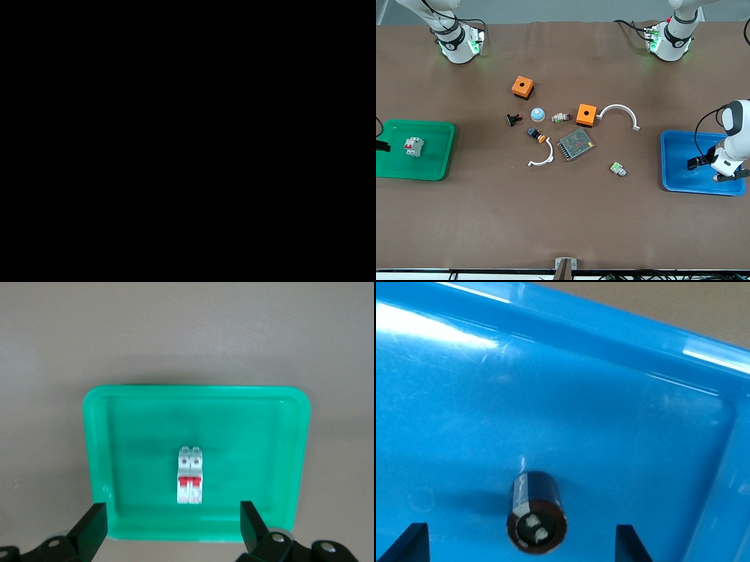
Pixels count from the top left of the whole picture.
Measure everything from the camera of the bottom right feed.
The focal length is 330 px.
- the capacitor near (538, 511) left-right offset: Right: 0.8 centimetres.
- vertical aim offset for the capacitor near (538, 511), gripper frame: Up: 1.8 centimetres.
- the capacitor near (538, 511) distance from viewpoint: 16.1 centimetres.
